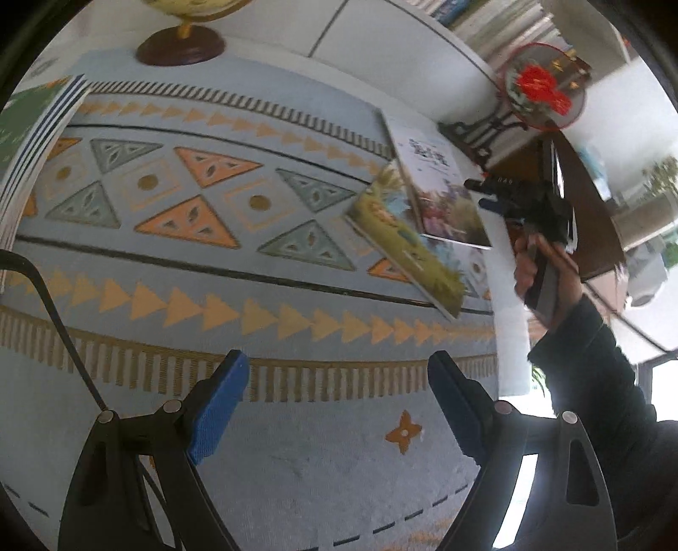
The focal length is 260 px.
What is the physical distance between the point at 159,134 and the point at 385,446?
342mm

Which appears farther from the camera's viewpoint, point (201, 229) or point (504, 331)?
point (504, 331)

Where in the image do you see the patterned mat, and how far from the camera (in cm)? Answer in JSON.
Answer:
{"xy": [178, 237], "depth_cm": 16.0}

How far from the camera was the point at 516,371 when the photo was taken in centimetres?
32.6

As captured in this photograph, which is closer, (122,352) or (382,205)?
(122,352)

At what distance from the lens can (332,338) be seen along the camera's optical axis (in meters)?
0.196

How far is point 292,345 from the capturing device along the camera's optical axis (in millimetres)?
180

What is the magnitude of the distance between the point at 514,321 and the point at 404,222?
0.897 feet

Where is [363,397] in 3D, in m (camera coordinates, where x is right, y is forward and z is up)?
(0.022, 0.193, -0.092)

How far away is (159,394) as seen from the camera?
0.125 metres

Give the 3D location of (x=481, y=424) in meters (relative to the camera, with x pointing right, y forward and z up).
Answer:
(0.044, 0.062, -0.043)

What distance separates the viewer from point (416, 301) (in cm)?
25.1

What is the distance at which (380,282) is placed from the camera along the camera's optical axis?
237 millimetres

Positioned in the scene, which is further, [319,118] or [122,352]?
[319,118]

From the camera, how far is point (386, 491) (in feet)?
0.567

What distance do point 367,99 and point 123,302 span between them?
42.5 centimetres

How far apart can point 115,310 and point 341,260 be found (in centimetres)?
18.3

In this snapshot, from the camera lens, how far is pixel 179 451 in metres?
0.049
